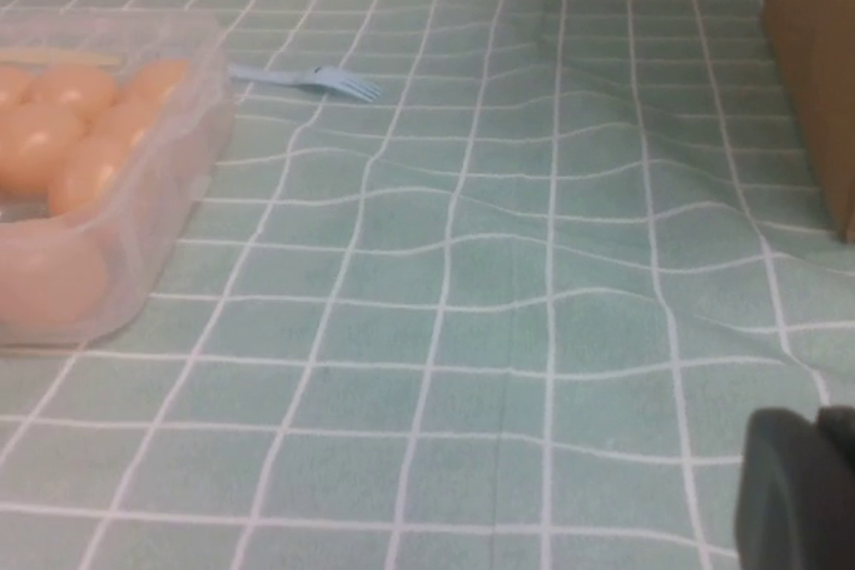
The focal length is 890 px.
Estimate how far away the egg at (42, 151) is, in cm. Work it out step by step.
Actual span ≈ 4.5 cm
Edge pixels: (42, 104), (42, 193)
Span in pixels = 193 − 104 = 89 px
Depth = focal length × actual span ÷ span in pixels = 890 × 4.5 ÷ 89 = 45.0 cm
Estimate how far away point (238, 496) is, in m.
0.306
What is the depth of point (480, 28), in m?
0.652
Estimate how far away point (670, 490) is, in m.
0.298
